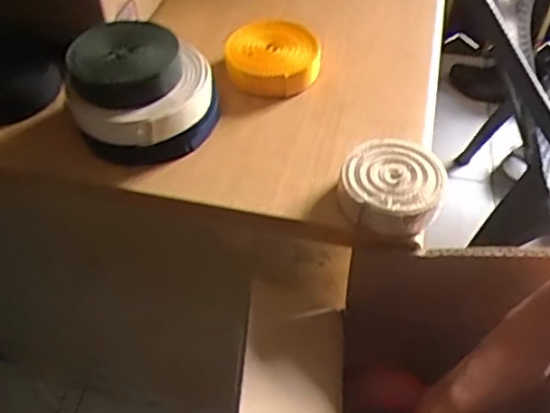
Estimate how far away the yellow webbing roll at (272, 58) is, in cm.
55.6
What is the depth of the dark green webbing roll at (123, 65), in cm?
47.9
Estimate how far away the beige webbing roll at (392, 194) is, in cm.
45.5
